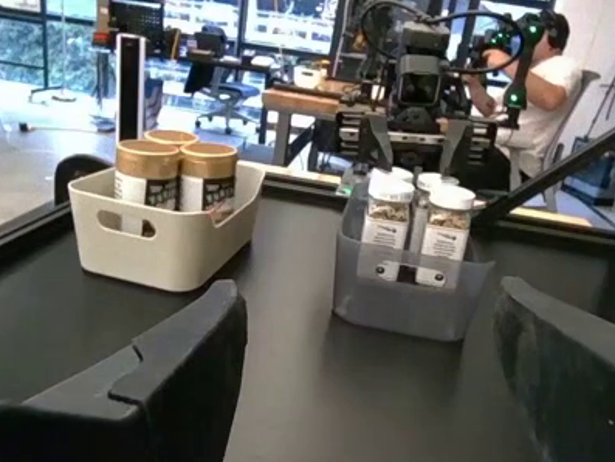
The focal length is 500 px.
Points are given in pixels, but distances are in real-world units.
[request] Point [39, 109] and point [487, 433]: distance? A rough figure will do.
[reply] About 3887 millimeters.
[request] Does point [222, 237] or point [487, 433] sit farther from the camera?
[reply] Point [222, 237].
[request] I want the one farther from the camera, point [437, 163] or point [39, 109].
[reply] Point [39, 109].
